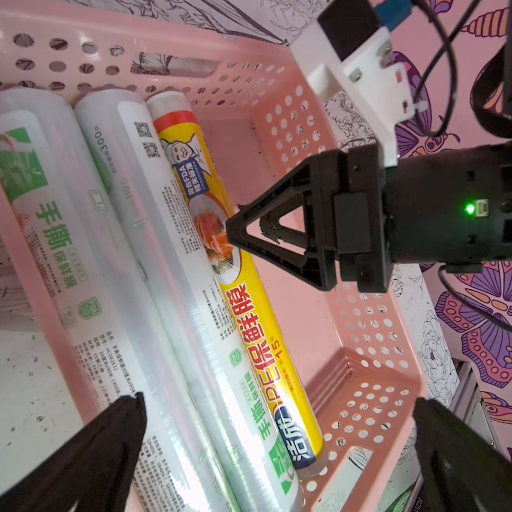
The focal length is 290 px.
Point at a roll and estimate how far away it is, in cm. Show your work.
Position in the image: (112, 112)
Edges: (160, 314), (220, 289)
Span in pixels = √((220 − 160)² + (314 − 289)²) = 65 px
Actual span ≈ 4.2 cm
Distance = focal length × actual span ÷ span in pixels = 290 × 4.2 ÷ 65 = 18.7 cm
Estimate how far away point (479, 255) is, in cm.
13.5
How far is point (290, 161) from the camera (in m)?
0.312
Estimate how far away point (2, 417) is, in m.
0.156
